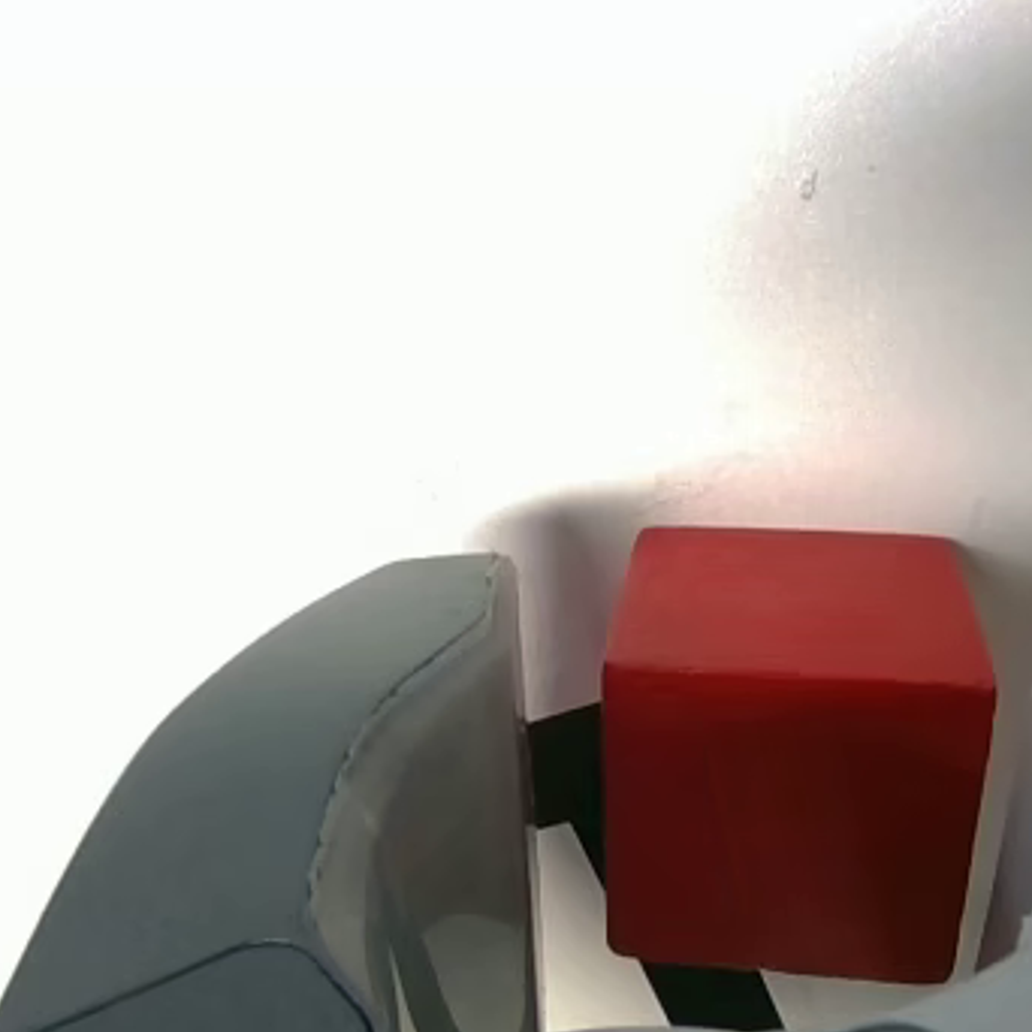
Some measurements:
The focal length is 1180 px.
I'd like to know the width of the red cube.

~40 mm

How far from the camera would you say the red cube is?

~122 mm

